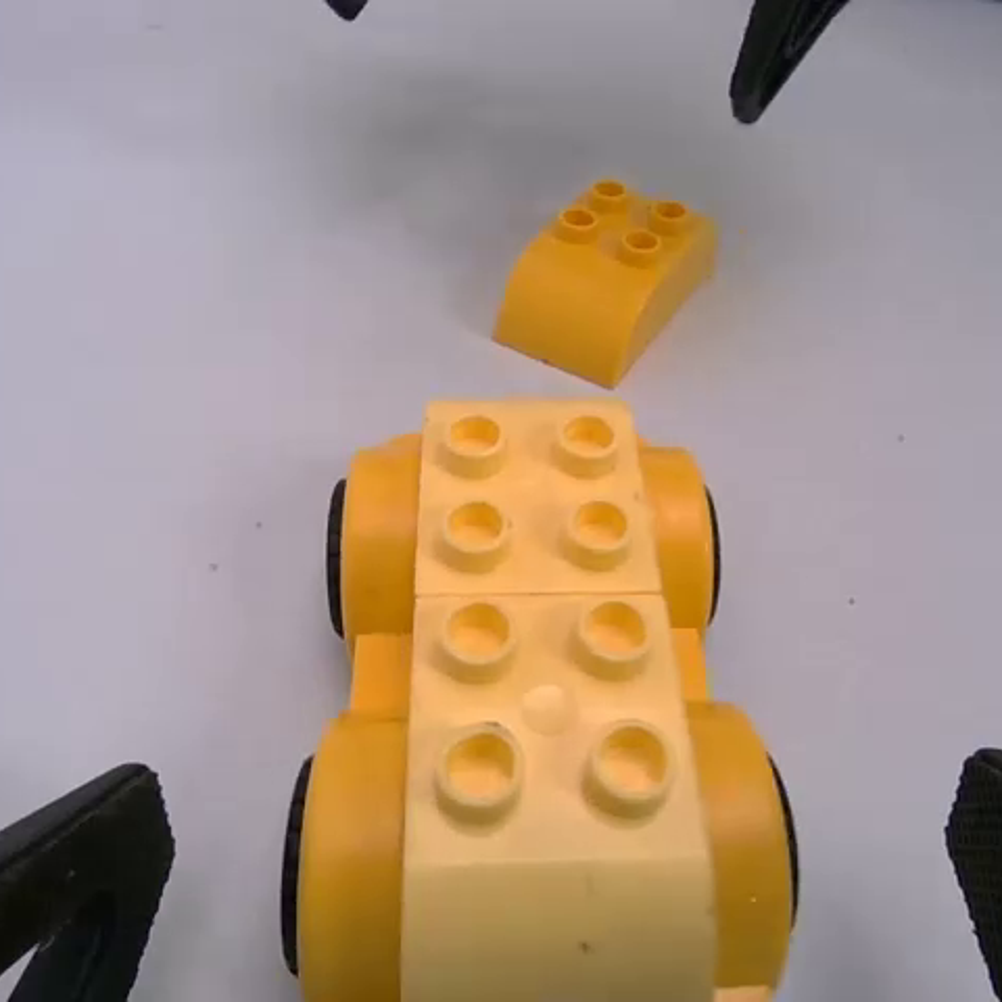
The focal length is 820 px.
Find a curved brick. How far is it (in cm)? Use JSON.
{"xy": [606, 284], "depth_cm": 18.0}
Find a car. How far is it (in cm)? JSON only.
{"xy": [535, 700], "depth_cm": 9.4}
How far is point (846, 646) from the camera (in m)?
0.149
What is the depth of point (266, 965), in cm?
10.9
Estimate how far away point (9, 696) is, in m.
0.130
